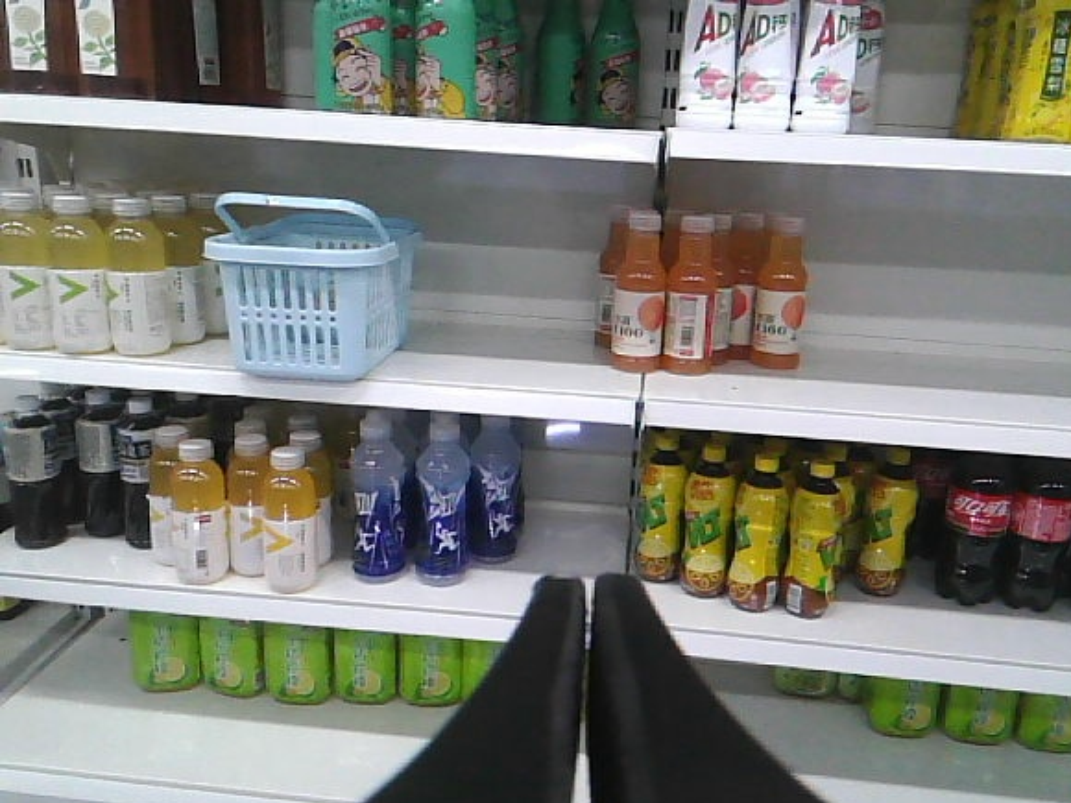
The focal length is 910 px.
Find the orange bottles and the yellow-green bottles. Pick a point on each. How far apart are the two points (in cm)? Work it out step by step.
Orange bottles: pixel (693, 287), depth ~ 112.4 cm
Yellow-green bottles: pixel (758, 527), depth ~ 114.7 cm
Offset in the image plane ~ 31.0 cm
Depth offset = 114.7 - 112.4 = 2.3 cm
Distance = sqrt(offset in the image plane**2 + depth offset**2) = sqrt(31.0**2 + 2.3**2) = 31.1 cm
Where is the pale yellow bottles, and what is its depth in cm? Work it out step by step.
Position in the image: (85, 268)
Edges: (75, 194), (81, 352)
Span in pixels = sqrt((81 - 75)**2 + (352 - 194)**2) = 158 px
Real span ~ 18.3 cm
Depth = focal length * real span / span in pixels = 910 * 18.3 / 158 = 105.4 cm
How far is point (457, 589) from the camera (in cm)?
120.6
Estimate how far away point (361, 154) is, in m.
1.340
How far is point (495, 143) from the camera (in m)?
0.971
